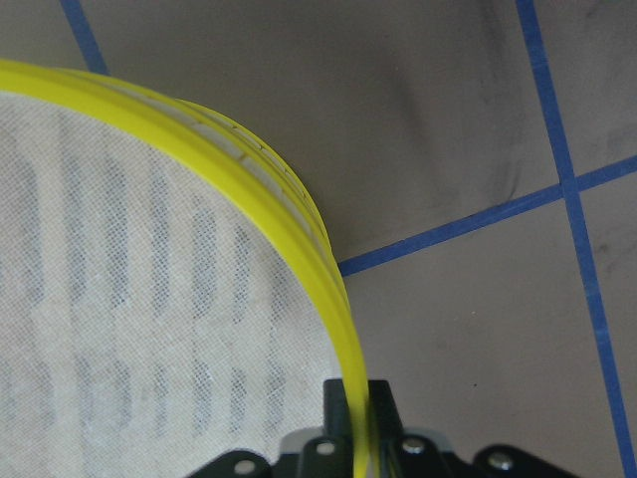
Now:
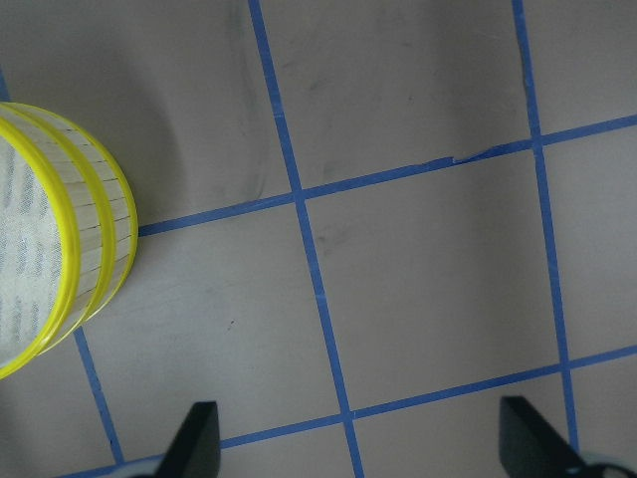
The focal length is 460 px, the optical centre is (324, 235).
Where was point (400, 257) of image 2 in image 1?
out of view
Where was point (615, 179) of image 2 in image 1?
out of view
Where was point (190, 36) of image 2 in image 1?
out of view
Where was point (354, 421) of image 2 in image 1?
out of view
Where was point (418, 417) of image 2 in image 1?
out of view
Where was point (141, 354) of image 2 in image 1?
hidden
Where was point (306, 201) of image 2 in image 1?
[580, 194]
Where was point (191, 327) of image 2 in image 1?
[415, 399]
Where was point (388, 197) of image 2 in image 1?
out of view
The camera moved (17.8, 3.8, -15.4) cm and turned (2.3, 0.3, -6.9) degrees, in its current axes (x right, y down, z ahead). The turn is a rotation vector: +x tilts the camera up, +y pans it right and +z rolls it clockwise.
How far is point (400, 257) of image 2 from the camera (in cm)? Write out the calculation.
Same point in image 1: out of view, so can't triangulate
Estimated depth ≈ 45.7 cm
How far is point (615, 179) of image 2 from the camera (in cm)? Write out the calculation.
Same point in image 1: out of view, so can't triangulate
Estimated depth ≈ 45.3 cm
